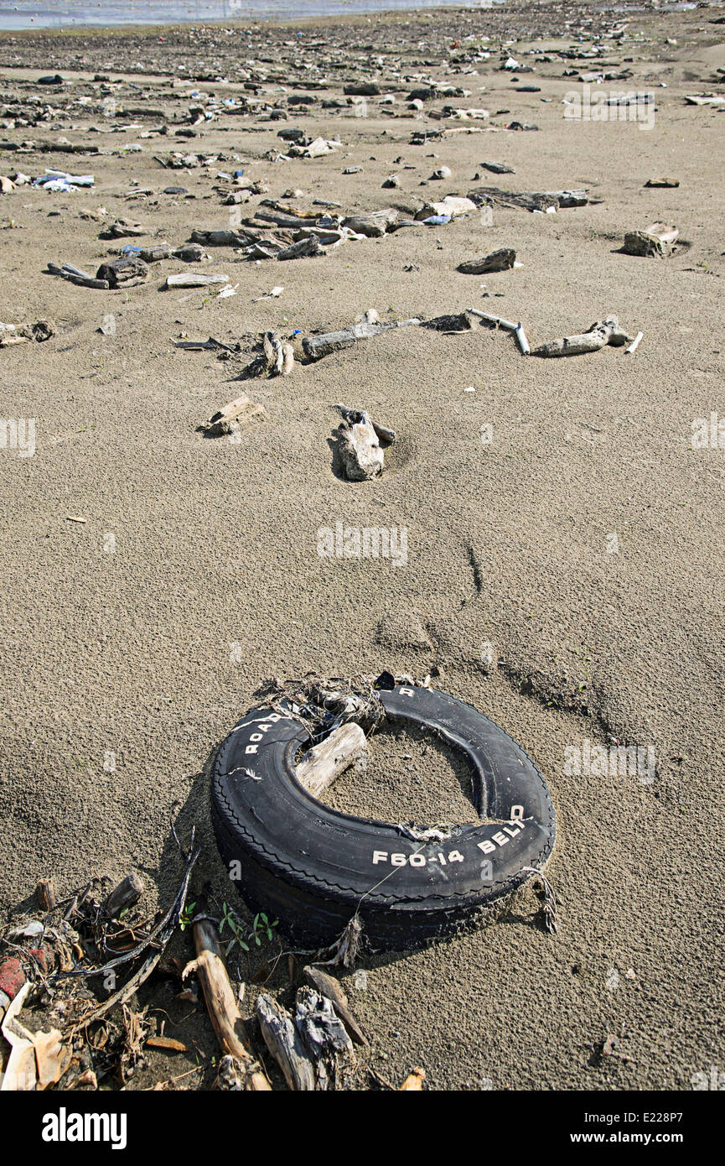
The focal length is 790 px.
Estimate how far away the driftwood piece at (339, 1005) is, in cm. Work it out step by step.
Opposite edges: (306, 966), (369, 1045)
Actual span: about 41.0 cm
Apparent span = sqrt((369 - 306)^2 + (1045 - 966)^2) = 101 px
Distance from the camera = focal length * actual span / apparent span = 790 * 41.0 / 101 = 320.7 cm
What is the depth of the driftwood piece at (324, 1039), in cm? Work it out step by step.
Opposite edges: (304, 987), (337, 1089)
Actual span: about 40.9 cm
Apparent span = sqrt((337 - 304)^2 + (1089 - 987)^2) = 107 px
Distance from the camera = focal length * actual span / apparent span = 790 * 40.9 / 107 = 302.0 cm
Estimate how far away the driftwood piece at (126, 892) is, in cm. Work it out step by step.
Opposite edges: (140, 879), (108, 916)
Actual span: about 22.1 cm
Apparent span = sqrt((140 - 108)^2 + (916 - 879)^2) = 49 px
Distance from the camera = focal length * actual span / apparent span = 790 * 22.1 / 49 = 356.3 cm
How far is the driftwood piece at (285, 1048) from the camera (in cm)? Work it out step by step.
Opposite edges: (260, 994), (306, 1090)
Actual span: about 40.6 cm
Apparent span = sqrt((306 - 260)^2 + (1090 - 994)^2) = 106 px
Distance from the camera = focal length * actual span / apparent span = 790 * 40.6 / 106 = 302.6 cm
